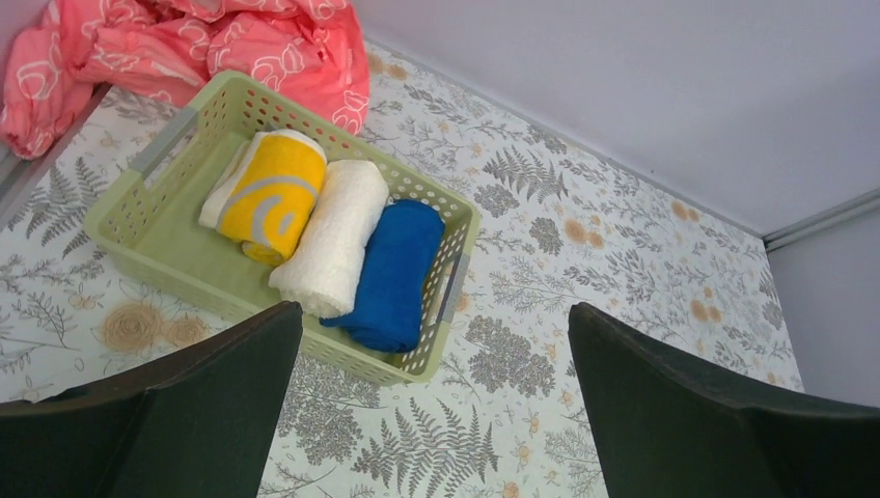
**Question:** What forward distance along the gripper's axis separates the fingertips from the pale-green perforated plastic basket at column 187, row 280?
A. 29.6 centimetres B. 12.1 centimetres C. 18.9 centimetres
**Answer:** B

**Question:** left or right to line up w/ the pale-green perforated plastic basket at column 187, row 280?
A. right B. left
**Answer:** B

